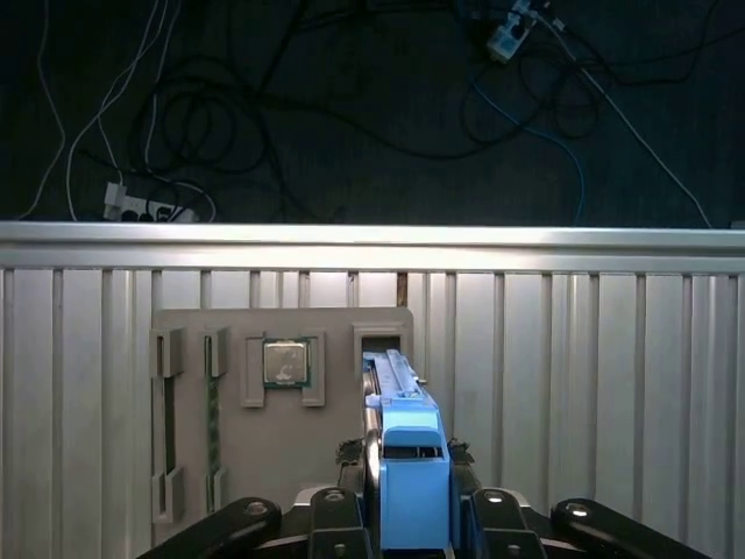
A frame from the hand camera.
Operator: In the camera image, which way does the gripper travel when it goes straight from the power strip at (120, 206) over to the processor chip at (285, 355): left or right?
Robot: Right
Operator: In a NumPy image array indexed as img[row, col] with row 0 at the top, is the row index of the power strip larger than that of the processor chip at (285, 355)?
Robot: No
Operator: Which of the processor chip at (285, 355) or the power strip survives longer if the picture is cropped downward from its top?
Robot: The processor chip
Operator: To bring the camera into contact with one of the power strip or the processor chip at (285, 355), which needs more travel?
Robot: The power strip
Operator: Sweeping your eyes across the image from left to right, which do you reach first, the power strip or the processor chip at (285, 355)?
Robot: The power strip
